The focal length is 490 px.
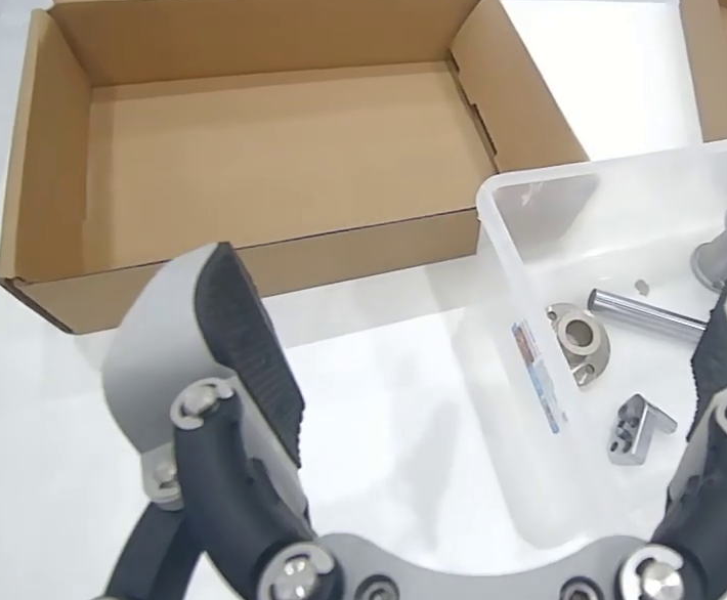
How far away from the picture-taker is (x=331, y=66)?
0.408m

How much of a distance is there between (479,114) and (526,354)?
0.784 feet

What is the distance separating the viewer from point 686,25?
45.9 centimetres

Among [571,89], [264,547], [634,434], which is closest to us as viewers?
[264,547]

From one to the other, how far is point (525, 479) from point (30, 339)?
30.2 cm

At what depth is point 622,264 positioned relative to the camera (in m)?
0.340

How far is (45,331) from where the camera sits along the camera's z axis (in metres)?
0.322

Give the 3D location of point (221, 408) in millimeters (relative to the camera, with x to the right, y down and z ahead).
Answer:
(-23, 18, 89)

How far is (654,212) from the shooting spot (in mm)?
325

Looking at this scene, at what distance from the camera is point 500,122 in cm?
35.5

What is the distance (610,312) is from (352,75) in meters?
0.285

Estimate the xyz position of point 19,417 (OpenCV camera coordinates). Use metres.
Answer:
(-0.187, 0.064, 0.302)

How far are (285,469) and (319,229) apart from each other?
26.6 centimetres

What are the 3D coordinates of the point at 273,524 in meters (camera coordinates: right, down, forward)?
(-0.013, 0.033, 0.077)

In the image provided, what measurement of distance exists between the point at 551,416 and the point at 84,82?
15.68 inches

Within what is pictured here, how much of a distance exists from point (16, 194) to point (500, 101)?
307 mm

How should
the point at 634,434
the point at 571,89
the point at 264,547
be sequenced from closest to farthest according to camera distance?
the point at 264,547 < the point at 634,434 < the point at 571,89

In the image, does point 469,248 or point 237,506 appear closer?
point 237,506

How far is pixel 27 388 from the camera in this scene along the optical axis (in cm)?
30.8

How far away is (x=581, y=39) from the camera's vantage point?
448mm

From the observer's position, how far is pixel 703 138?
0.396 m

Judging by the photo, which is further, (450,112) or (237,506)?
(450,112)

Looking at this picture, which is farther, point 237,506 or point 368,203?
point 368,203
